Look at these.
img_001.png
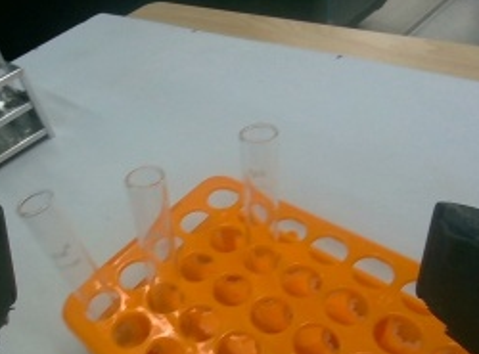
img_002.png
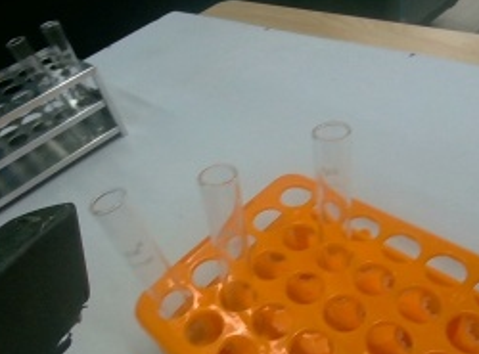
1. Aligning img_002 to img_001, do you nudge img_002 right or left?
Left.
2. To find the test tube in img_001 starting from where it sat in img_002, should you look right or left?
Left.
